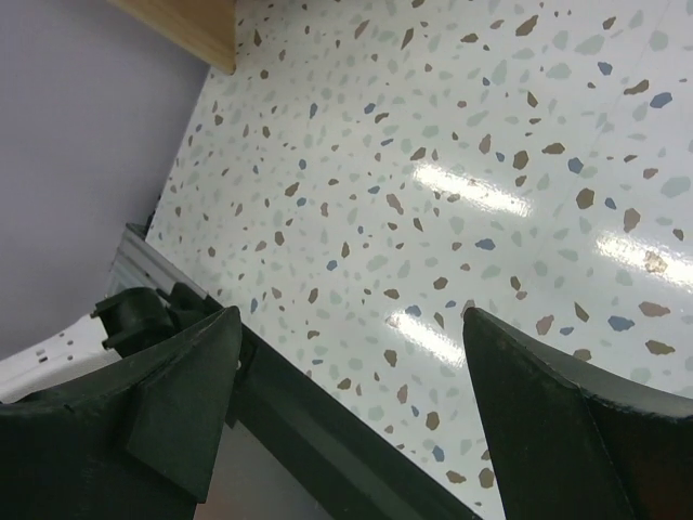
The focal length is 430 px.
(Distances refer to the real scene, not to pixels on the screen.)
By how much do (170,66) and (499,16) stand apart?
20.90 inches

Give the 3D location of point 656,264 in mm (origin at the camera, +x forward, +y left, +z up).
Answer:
(347, -249, 1)

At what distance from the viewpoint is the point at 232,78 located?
663 mm

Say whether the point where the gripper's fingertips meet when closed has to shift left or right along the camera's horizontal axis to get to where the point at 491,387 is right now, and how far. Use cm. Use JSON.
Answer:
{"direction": "right", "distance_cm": 3.9}

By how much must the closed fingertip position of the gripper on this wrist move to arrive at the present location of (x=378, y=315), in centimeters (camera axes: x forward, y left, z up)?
(33.0, -2.8, -3.7)

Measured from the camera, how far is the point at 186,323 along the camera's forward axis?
559 millimetres

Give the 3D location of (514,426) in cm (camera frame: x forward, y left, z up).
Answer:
(10.1, -3.8, -3.8)

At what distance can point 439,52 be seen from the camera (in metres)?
0.475

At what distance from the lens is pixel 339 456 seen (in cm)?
48.2

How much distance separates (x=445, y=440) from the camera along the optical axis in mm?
425

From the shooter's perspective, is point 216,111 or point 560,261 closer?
point 560,261

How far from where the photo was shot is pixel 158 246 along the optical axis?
71.8 centimetres

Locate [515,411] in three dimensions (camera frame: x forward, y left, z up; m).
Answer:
(0.100, -0.038, -0.034)

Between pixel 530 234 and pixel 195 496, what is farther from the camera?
pixel 530 234

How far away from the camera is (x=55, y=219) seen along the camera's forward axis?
675 millimetres

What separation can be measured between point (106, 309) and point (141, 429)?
483mm

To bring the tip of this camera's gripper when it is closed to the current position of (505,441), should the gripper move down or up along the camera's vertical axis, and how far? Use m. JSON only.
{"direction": "down", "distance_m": 0.027}

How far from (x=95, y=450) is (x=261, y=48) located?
67.8 centimetres

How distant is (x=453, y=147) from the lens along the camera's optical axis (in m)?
0.454

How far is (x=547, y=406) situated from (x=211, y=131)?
69.2 centimetres

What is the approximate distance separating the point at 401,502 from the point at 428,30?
1.697ft

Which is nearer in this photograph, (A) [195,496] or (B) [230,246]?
(A) [195,496]

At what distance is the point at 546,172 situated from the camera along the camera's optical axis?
401 millimetres

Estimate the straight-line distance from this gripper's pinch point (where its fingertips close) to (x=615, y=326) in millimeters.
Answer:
307

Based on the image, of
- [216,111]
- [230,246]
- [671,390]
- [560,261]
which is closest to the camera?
[671,390]

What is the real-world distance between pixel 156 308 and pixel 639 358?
0.504 m

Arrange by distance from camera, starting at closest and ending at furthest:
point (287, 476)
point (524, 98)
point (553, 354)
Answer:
point (553, 354)
point (524, 98)
point (287, 476)
